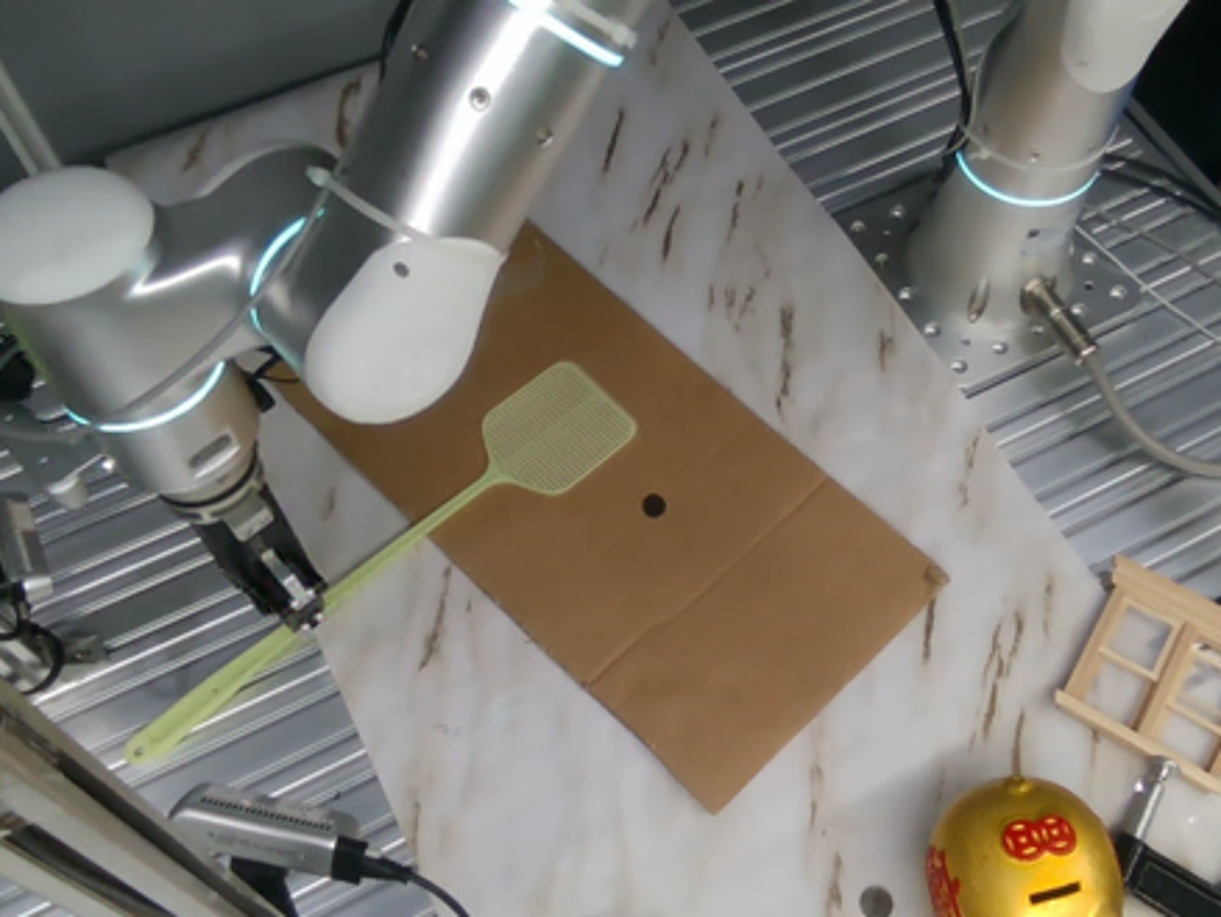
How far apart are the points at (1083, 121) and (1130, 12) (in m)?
0.111
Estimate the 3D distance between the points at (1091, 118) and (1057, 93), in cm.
4.4
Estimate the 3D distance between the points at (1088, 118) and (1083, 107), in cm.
1.7
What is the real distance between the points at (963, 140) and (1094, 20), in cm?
19.8
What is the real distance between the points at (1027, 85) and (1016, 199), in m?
0.116
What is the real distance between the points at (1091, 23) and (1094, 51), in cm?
3.3
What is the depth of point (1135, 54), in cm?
95.1
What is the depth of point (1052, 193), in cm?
106.8
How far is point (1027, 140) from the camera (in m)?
1.019
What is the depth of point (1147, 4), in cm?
89.9
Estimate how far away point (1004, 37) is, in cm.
98.4
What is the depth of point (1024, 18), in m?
0.948
